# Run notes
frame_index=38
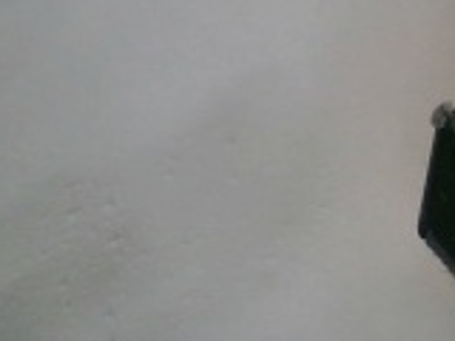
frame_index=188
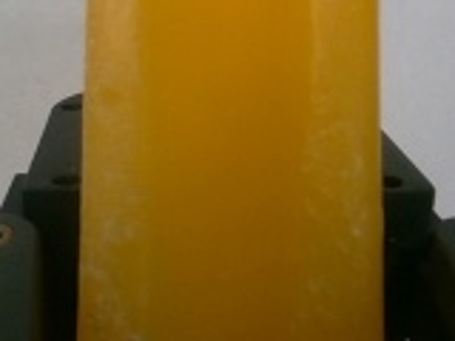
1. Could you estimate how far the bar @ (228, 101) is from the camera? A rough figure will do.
7 centimeters.
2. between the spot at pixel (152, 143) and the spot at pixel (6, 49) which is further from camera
The spot at pixel (6, 49).
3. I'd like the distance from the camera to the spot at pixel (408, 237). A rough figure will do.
9 centimeters.
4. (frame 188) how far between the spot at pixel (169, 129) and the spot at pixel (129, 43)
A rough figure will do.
1 centimeter.
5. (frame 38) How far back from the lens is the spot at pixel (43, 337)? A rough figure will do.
14 centimeters.
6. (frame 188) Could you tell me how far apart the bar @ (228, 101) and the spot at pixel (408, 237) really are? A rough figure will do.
3 centimeters.
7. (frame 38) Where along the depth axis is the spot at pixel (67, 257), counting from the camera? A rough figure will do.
15 centimeters.
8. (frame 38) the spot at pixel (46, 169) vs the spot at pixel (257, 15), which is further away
The spot at pixel (257, 15).
